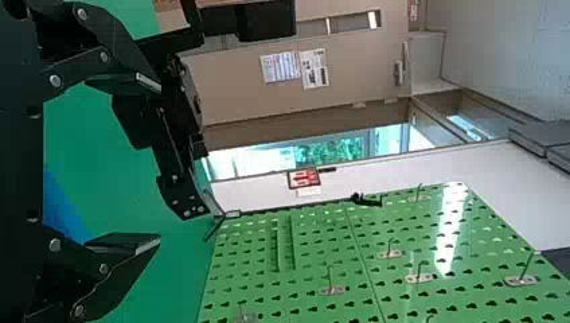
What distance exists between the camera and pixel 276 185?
159.2 centimetres

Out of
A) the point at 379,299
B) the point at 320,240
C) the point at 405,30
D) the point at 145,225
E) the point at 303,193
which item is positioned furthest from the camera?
the point at 405,30

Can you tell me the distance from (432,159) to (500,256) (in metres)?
0.78

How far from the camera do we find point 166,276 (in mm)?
666

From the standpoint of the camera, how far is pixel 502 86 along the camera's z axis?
1936mm

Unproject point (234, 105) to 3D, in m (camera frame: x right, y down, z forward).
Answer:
(-0.467, -0.528, 2.623)

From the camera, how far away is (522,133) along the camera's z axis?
1.50 metres

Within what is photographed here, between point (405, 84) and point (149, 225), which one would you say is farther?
point (405, 84)

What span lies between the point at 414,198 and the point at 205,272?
2.647 feet

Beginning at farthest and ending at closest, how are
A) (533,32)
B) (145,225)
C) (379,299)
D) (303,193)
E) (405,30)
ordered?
(405,30) → (533,32) → (303,193) → (379,299) → (145,225)

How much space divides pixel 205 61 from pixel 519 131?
2.26m

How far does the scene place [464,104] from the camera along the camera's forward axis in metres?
2.33

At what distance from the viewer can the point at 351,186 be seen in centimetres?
146.3

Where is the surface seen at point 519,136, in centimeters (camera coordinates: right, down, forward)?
(123.2, -14.6, 151.6)

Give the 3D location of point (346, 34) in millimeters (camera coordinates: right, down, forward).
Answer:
(499, -1084, 2412)

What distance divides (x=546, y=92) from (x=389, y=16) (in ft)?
4.16

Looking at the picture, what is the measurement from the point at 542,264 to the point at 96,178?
1.10m

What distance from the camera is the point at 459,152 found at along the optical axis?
1.56 metres

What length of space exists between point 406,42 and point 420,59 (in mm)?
208

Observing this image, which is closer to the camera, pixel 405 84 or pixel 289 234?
pixel 289 234

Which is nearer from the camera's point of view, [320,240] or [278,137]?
[320,240]

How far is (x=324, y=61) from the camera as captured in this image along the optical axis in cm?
249.2

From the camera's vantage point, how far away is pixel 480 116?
7.072ft
